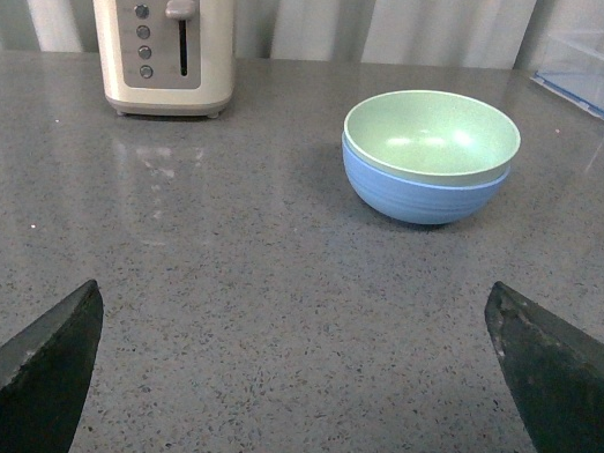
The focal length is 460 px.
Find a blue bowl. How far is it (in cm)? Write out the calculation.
Location: (407, 200)
Edges: (346, 172), (488, 200)
Apparent span = sqrt((488 - 346)**2 + (200 - 172)**2) = 145 px
Actual span ~ 10.9 cm
Distance = focal length * actual span / apparent span = 460 * 10.9 / 145 = 34.6 cm
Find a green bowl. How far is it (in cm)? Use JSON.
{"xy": [430, 136], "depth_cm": 43.8}
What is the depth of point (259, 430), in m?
0.231
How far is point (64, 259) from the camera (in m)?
0.334
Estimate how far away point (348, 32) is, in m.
0.772
